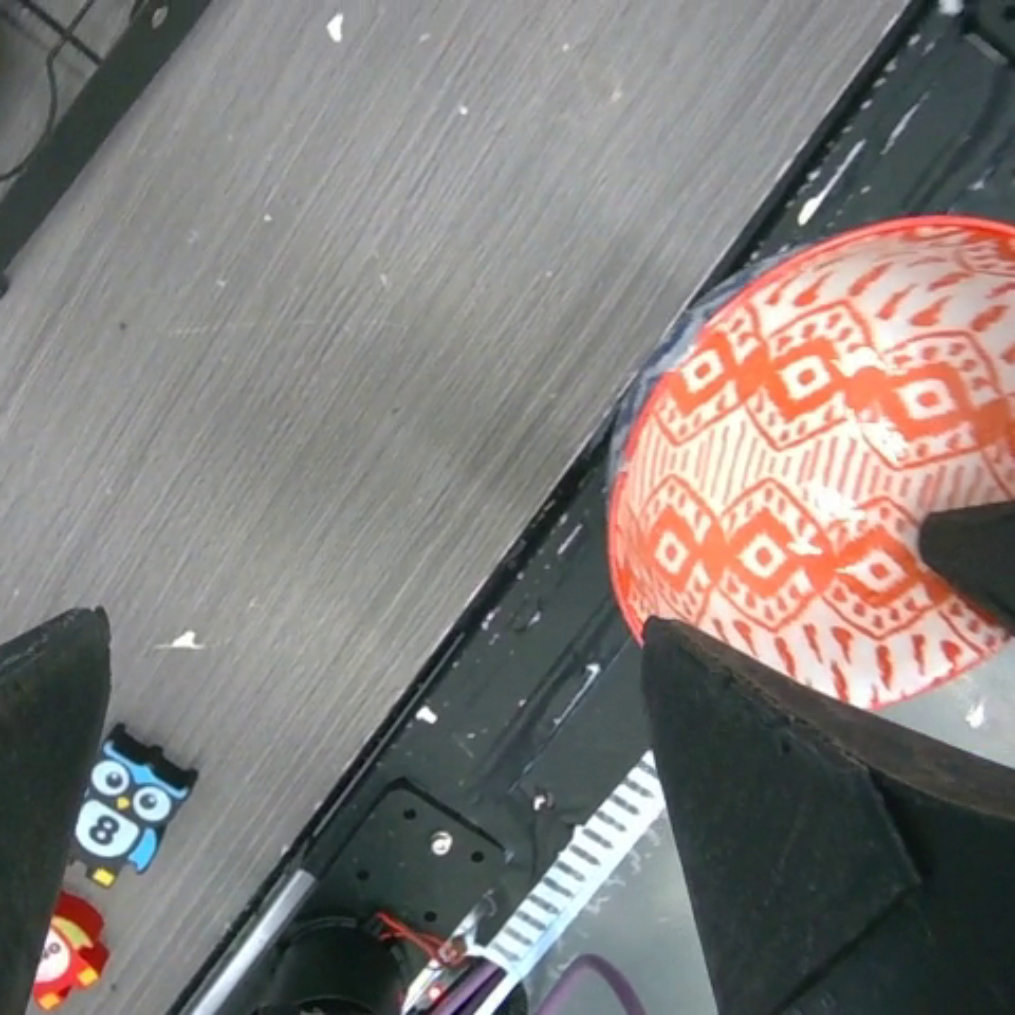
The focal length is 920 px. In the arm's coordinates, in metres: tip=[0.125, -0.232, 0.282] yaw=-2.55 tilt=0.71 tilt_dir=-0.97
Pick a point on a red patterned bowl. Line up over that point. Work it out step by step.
Red patterned bowl: at (901, 385)
Spot straight below the gripper: (387, 458)
Gap right in the picture ≈ 0.130 m
Gap up in the picture ≈ 0.036 m
Picture right, in the arm's axes = (cos(yaw), sin(yaw)) = (cos(-2.55), sin(-2.55)) = (-0.830, -0.558)
Picture up, in the arm's axes = (-sin(yaw), cos(yaw)) = (0.558, -0.830)
Move = gap right * picture right + gap up * picture up = 0.130 * (-0.830, -0.558) + 0.036 * (0.558, -0.830) = (-0.088, -0.102) m
Target = tip + move = (0.125, -0.232) + (-0.088, -0.102) = (0.037, -0.334) m
Distance to move = sqrt((-0.088)^2 + (-0.102)^2) = 0.135 m
Lined up to begin with (within 0.02 m)? 0.135 >= 0.02, so no
